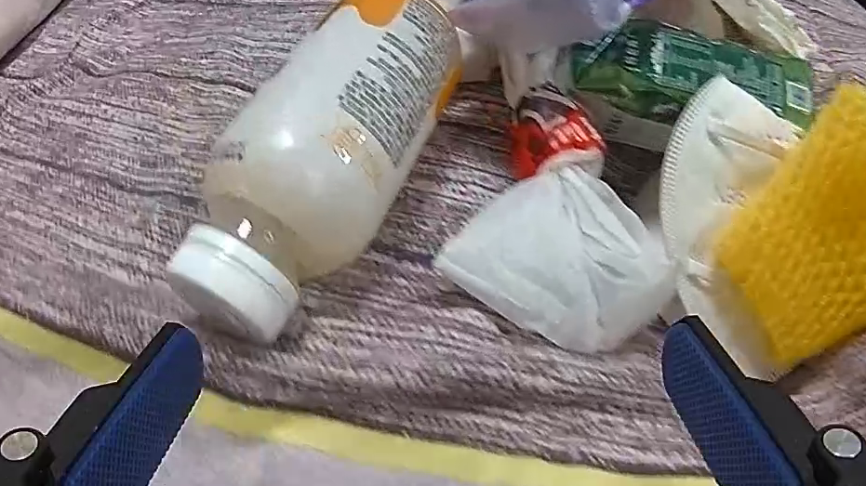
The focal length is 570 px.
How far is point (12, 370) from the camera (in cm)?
15.8
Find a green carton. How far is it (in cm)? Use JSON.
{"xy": [637, 79], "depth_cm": 21.7}
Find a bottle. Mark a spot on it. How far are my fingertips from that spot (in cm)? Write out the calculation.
Where the fingertips would meet: pixel (435, 312), depth ~ 13.1 cm
Bottle: pixel (301, 179), depth ~ 16.5 cm
Ahead = object depth - fingertip depth = 16.5 - 13.1 = 3.4 cm
Right of the fingertips ~ -3.9 cm
Down from the fingertips ~ -3.0 cm
Distance = sqrt(ahead**2 + right**2 + down**2) = sqrt(3.4**2 + (-3.9)**2 + (-3.0)**2) = 6.0 cm
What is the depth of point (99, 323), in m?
0.168
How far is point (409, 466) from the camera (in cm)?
14.6
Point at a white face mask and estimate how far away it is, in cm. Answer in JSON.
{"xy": [730, 141], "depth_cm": 19.2}
